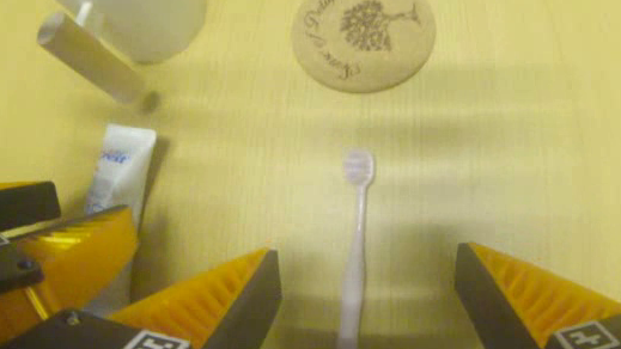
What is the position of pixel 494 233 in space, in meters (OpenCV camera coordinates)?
(0.095, 0.040, 0.187)

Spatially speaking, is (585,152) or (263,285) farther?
(585,152)

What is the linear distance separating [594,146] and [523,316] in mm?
146

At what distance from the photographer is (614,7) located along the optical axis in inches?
7.20

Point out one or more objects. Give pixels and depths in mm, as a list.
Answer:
- toothbrush (352, 277): 193 mm

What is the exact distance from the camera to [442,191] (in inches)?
7.74

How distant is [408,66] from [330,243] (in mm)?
122

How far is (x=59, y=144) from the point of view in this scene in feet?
0.85

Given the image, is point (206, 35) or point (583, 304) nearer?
point (583, 304)

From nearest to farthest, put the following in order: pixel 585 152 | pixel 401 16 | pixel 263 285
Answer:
pixel 263 285
pixel 585 152
pixel 401 16

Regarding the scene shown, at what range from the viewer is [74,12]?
6.54 inches

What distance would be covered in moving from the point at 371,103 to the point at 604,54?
161mm

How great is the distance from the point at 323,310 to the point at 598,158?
18.2cm

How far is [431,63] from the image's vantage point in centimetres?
20.9

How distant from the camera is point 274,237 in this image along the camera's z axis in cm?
21.2

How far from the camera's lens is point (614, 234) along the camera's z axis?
0.554 ft

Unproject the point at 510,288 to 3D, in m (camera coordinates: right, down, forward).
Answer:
(0.064, 0.048, 0.113)

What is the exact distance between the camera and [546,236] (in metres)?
0.18
